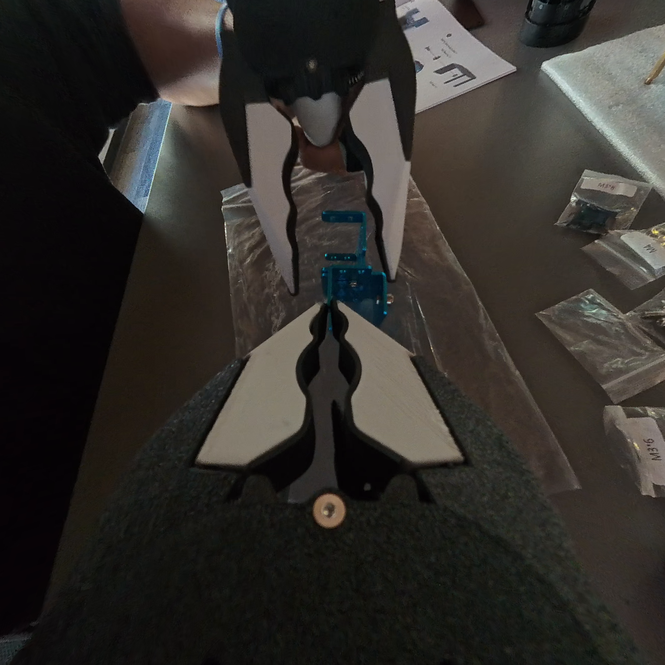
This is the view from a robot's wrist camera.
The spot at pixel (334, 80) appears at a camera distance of 5.8 inches.
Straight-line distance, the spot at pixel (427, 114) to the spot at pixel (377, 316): 9.6 inches.
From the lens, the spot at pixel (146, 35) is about 10.7 inches away.
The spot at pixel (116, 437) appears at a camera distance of 7.9 inches.
